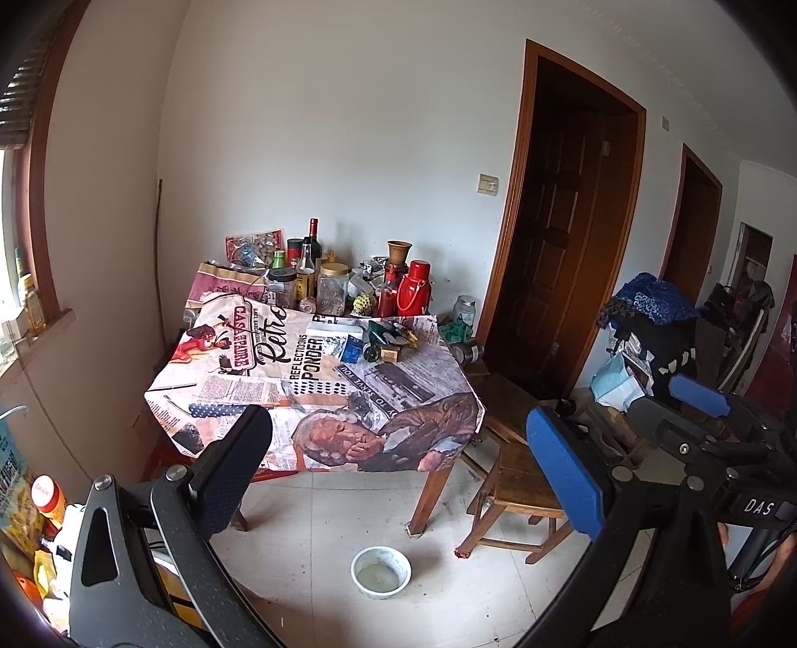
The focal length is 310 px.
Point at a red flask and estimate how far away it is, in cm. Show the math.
Pixel: (413, 295)
Edges: (413, 260), (413, 315)
Apparent size = 315 - 260 = 55 px
Actual size ≈ 17.4 cm
Depth = focal length · actual size / apparent size = 310 · 17.4 / 55 = 98.1 cm
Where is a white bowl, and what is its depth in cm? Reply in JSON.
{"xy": [380, 570], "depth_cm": 82.0}
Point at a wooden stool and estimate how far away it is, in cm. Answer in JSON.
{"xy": [516, 484], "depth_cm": 76.3}
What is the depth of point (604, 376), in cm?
134.1
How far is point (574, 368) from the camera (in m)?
1.78
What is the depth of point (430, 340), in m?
0.91
